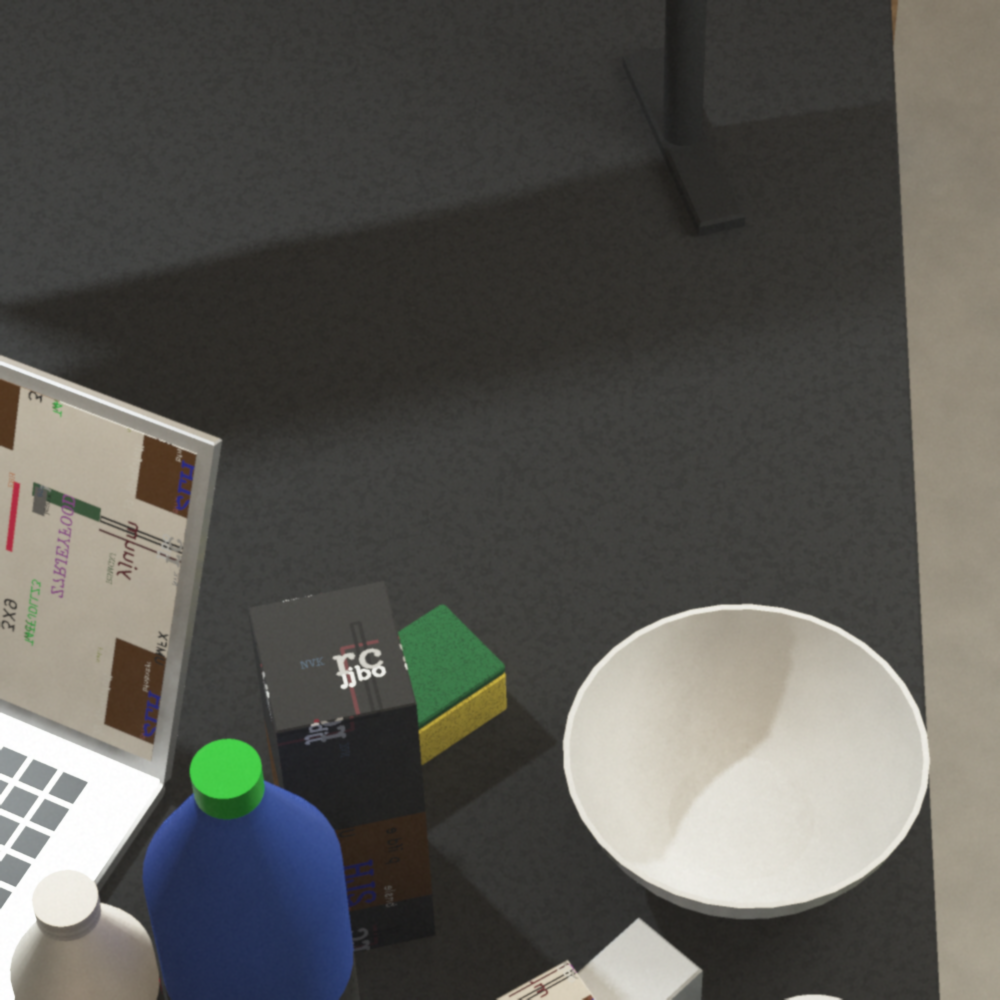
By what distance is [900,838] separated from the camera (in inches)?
61.34

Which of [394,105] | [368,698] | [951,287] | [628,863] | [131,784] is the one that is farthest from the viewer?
[951,287]

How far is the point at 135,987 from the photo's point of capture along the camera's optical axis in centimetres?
142.8

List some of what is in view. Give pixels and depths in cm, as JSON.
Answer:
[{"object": "bowl", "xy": [746, 760], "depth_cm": 166.5}]

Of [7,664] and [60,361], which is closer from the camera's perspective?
[7,664]

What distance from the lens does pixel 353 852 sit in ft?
5.013

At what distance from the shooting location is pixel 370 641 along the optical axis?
146.6 cm

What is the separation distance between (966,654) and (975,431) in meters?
0.261

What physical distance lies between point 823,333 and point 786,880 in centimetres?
38.9

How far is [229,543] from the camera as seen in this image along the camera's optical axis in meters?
1.772

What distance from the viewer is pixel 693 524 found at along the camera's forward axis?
1.772 meters

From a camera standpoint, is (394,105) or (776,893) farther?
(394,105)

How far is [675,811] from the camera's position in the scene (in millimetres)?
1646

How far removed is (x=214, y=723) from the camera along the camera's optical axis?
66.70 inches

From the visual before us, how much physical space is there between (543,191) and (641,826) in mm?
479

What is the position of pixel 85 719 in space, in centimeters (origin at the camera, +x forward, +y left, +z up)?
(166.3, 22.2, -11.8)

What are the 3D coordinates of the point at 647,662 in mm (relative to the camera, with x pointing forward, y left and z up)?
(1653, -79, -87)

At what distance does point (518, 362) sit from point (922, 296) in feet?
4.107
